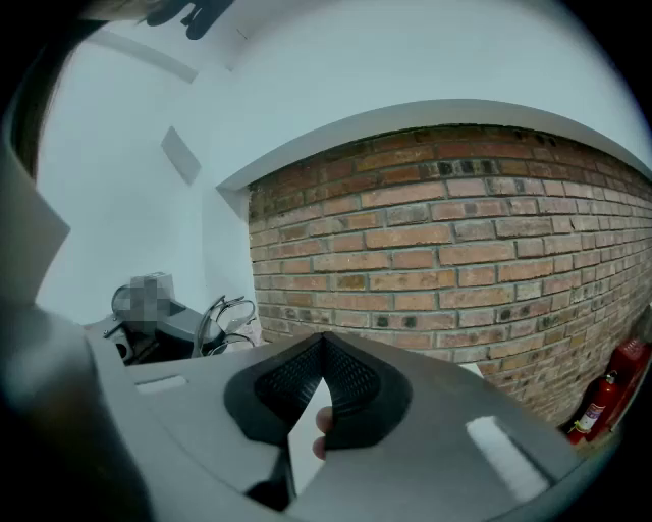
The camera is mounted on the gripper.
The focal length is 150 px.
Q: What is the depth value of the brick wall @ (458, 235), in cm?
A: 33.0 centimetres.
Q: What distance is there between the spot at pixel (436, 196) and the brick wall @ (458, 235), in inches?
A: 4.7 inches.
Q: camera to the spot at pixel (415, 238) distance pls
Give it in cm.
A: 37.7 centimetres.
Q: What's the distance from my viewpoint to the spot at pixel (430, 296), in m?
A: 0.365 metres.
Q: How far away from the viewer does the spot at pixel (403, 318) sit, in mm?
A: 393 millimetres.
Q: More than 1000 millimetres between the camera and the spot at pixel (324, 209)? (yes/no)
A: No.
